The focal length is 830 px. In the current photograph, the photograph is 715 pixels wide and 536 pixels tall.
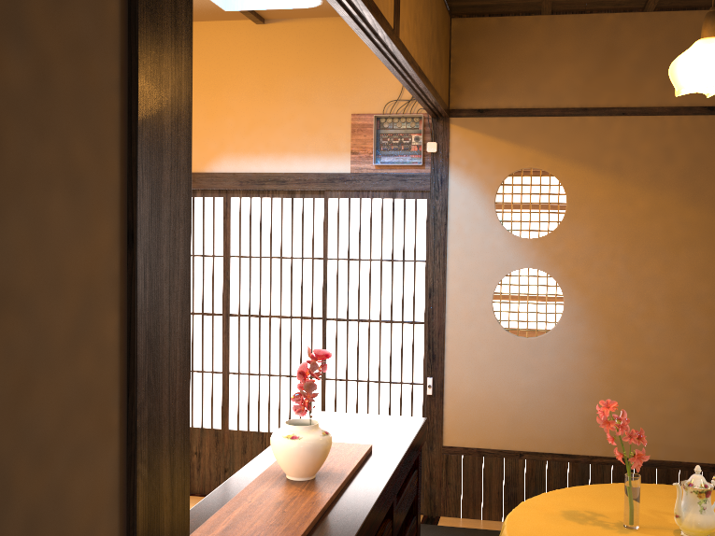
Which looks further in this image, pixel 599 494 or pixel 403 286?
pixel 403 286

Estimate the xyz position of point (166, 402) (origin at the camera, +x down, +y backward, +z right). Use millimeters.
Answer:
(201, -1244, -285)

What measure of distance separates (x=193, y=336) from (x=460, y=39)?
2.53 metres

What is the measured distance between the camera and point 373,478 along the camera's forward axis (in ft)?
8.53

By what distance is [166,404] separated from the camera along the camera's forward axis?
4.08ft

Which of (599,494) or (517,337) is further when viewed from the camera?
(517,337)

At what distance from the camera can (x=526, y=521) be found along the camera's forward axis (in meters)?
3.02

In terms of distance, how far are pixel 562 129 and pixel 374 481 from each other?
2947mm

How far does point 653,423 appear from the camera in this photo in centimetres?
480

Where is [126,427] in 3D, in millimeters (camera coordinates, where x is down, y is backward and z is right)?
(221, -1155, -320)

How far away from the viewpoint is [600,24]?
4.78 meters

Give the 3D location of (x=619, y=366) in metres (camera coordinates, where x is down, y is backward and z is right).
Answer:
(0.58, -4.83, 1.54)

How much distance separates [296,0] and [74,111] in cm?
292

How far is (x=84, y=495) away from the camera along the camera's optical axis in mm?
1051

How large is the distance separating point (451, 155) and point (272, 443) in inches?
114

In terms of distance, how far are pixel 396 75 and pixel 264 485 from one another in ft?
6.48

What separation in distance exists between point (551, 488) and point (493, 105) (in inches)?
91.3

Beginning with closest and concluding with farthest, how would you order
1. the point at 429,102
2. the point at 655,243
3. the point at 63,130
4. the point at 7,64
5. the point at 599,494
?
the point at 7,64, the point at 63,130, the point at 599,494, the point at 429,102, the point at 655,243

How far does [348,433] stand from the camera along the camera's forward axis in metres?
3.17

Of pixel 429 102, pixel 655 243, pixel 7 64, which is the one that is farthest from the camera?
pixel 655 243

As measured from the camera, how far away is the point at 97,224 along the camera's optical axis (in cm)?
107

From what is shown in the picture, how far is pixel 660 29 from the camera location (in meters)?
4.71

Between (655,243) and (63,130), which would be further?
(655,243)
